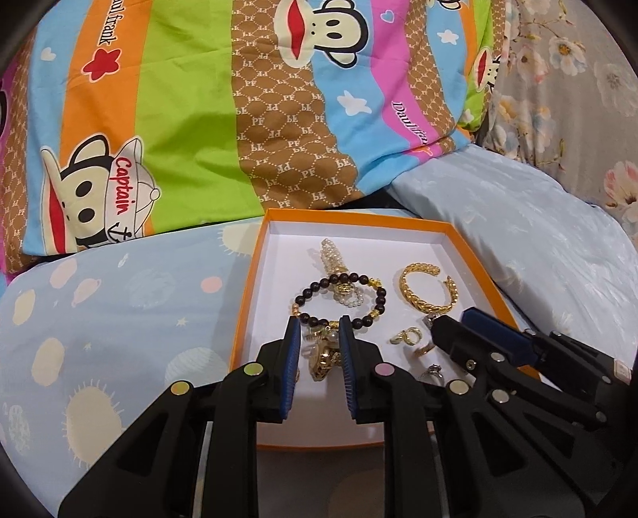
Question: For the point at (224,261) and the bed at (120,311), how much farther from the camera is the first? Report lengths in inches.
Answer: around 2.5 inches

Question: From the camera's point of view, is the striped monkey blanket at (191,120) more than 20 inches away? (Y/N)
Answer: N

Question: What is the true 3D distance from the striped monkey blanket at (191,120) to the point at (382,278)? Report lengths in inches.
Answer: around 12.1 inches

